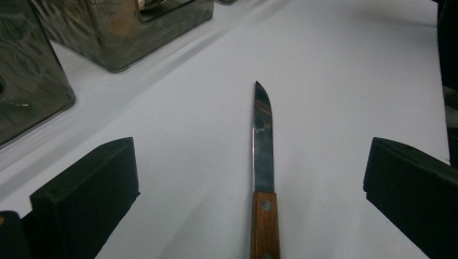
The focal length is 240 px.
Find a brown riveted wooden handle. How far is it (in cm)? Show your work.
Location: (265, 217)
Edge pixels: (252, 225), (278, 225)
Apparent span = 278 - 252 = 26 px
Physical span ≈ 1.3 cm
Depth = focal length * physical span / apparent span = 240 * 1.3 / 26 = 12.0 cm
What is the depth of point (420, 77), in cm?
25.2
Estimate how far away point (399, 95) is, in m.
0.226
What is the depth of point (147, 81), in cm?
19.6
